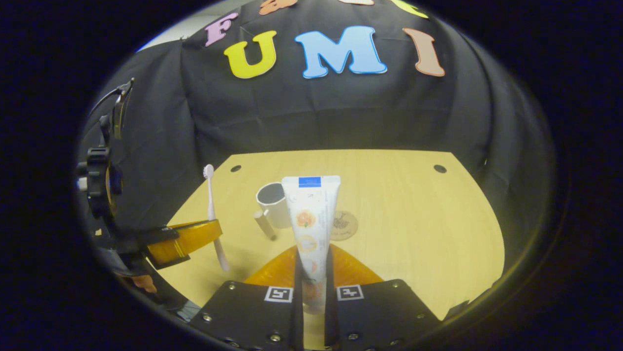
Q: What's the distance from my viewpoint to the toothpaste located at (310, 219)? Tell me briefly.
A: About 9.5 cm from the camera.
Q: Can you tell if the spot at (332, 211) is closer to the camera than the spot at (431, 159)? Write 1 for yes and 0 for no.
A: 1
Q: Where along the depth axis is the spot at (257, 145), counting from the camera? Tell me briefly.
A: 85.8 cm or so.
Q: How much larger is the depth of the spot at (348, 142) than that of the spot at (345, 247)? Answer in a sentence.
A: It's 40.7 cm deeper.
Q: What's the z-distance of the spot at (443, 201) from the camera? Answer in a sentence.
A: The camera is 31.5 cm from the spot at (443, 201).
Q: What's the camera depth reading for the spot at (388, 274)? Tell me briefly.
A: Somewhere near 20.9 cm.
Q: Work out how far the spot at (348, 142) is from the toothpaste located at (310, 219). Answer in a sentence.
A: The distance is about 65.0 cm.
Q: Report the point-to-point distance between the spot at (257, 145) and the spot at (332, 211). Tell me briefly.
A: About 85.5 cm.
